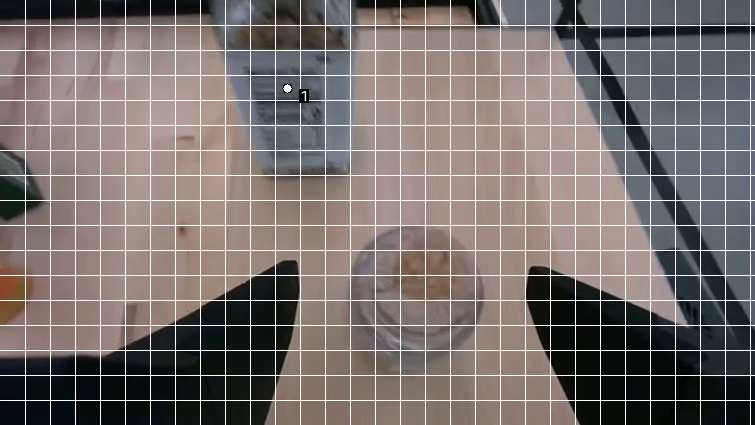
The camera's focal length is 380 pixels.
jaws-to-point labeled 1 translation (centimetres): left: 4.1, up: 5.1, forward: 3.7
